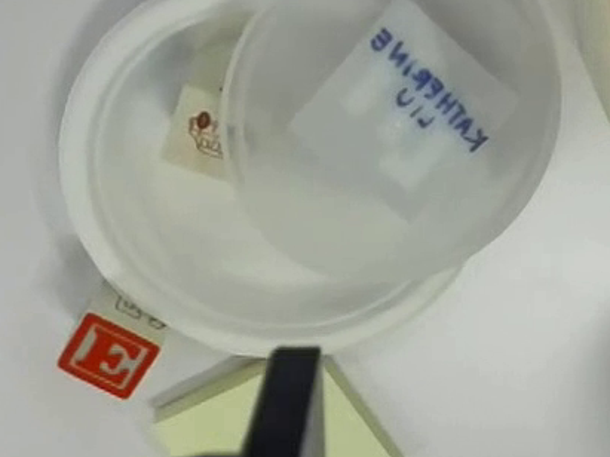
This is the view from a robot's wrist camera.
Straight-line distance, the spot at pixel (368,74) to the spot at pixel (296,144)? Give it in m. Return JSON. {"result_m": 0.034}
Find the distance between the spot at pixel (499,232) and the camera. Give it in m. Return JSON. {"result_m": 0.397}
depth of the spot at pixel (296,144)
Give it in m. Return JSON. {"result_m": 0.369}
